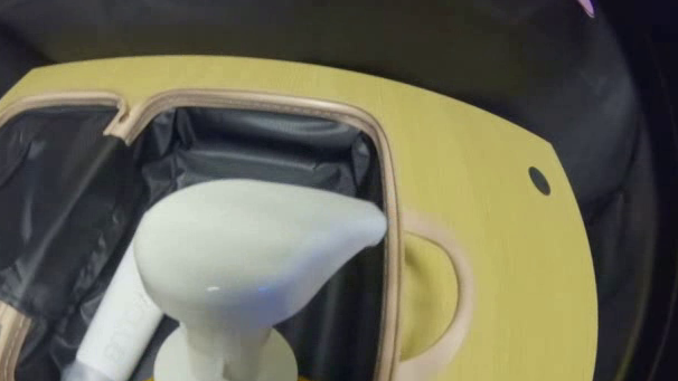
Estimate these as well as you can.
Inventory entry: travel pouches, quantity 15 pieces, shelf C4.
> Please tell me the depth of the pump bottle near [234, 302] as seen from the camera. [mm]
The pump bottle near [234, 302] sits about 60 mm away.
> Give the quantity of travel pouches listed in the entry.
15 pieces
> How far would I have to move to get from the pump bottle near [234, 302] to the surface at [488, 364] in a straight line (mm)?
Somewhere around 316 mm.
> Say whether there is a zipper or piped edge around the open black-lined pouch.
Yes, there is.
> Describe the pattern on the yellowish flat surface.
faint wood grain
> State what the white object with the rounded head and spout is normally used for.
It is normally pressed to dispense a liquid such as soap or lotion.
